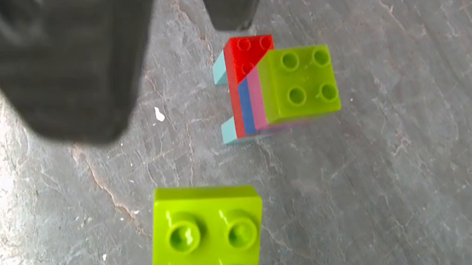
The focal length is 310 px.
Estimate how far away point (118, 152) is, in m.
0.24
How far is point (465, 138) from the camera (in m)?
0.30
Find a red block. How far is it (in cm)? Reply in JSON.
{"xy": [244, 49], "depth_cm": 20.9}
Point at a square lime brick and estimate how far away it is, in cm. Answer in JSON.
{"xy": [299, 87], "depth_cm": 14.6}
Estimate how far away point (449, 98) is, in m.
0.30
